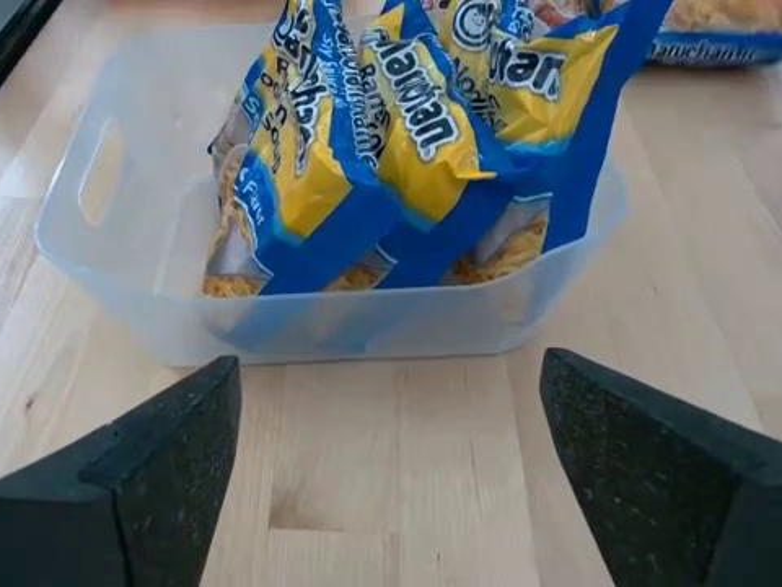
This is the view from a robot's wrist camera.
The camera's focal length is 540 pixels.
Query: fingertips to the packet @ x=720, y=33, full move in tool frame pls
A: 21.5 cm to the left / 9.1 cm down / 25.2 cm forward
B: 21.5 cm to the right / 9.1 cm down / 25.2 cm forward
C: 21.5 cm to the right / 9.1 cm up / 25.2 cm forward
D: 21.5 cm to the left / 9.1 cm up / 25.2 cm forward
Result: C
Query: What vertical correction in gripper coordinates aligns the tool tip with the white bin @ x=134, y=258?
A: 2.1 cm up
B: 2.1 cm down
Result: B
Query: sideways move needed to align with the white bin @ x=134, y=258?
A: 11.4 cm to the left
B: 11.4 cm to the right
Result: A
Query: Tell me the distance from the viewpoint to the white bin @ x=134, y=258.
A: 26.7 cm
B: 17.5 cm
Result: A
